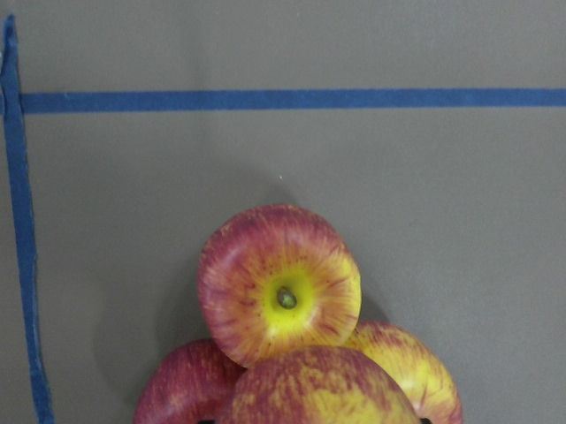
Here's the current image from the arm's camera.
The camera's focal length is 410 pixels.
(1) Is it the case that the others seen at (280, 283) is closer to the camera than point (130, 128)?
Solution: Yes
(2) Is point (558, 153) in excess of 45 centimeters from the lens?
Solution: No
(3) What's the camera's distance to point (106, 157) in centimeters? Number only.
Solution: 18.7
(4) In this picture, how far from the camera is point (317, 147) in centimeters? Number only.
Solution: 19.6
